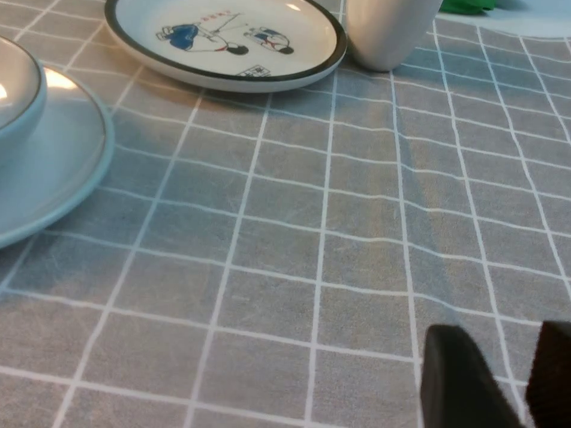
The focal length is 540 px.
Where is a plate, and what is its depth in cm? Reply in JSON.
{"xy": [228, 43], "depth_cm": 44.5}
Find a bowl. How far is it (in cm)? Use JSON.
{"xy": [12, 78], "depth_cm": 29.1}
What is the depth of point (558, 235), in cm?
35.3
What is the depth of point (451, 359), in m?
0.10
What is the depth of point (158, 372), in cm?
23.3
